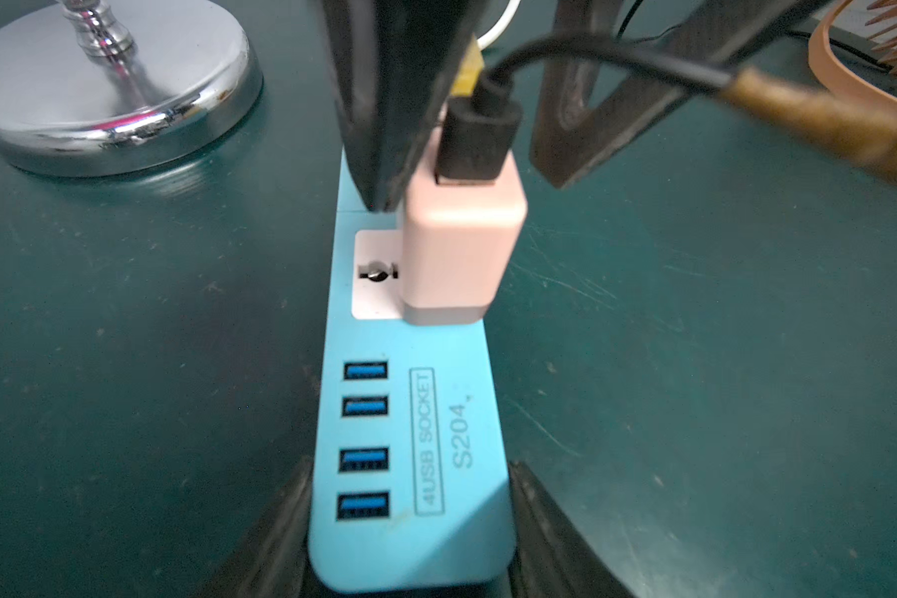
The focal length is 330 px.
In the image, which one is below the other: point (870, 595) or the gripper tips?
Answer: point (870, 595)
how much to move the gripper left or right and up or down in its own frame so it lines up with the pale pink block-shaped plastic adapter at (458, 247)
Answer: right: 10mm and up: 63mm
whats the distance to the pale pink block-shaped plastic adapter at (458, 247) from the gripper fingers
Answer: approximately 64mm
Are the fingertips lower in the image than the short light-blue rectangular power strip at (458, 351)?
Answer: yes
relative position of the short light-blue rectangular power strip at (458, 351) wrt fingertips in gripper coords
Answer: right: 12mm, up: 32mm and forward: 15mm
